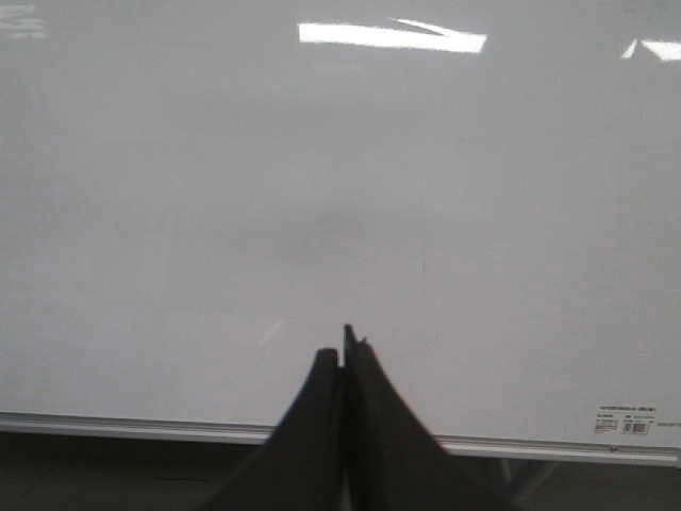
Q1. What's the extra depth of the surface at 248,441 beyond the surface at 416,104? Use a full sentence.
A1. Seen from the camera, the surface at 248,441 lies further off than the surface at 416,104 by about 9.3 centimetres.

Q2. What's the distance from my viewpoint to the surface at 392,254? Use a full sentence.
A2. From the viewpoint of this photo, the surface at 392,254 is 39.3 centimetres away.

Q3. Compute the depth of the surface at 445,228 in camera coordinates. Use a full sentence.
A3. By my estimate, the surface at 445,228 is 38.6 centimetres from the camera.

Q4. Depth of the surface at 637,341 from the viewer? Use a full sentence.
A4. The distance between the lens and the surface at 637,341 is 42.1 centimetres.

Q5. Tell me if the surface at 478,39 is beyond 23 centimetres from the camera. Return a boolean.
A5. True

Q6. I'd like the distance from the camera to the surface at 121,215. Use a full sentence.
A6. The camera is separated from the surface at 121,215 by 38.4 centimetres.

